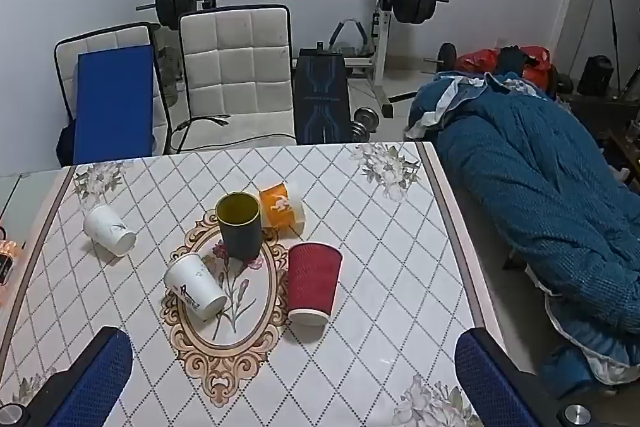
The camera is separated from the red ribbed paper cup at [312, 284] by 22 inches.
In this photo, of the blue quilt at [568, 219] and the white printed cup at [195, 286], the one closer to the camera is the white printed cup.
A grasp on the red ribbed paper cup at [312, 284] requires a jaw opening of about 3 inches.
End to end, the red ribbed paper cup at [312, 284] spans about 5 inches.
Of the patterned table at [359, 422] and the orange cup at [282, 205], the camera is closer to the patterned table.
